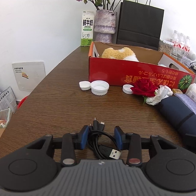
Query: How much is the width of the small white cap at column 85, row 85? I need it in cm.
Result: 2.6
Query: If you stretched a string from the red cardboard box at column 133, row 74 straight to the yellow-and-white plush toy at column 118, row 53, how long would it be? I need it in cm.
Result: 9.6
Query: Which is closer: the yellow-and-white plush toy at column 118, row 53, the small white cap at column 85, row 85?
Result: small white cap
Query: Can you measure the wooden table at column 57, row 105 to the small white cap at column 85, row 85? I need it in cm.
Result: 7.8
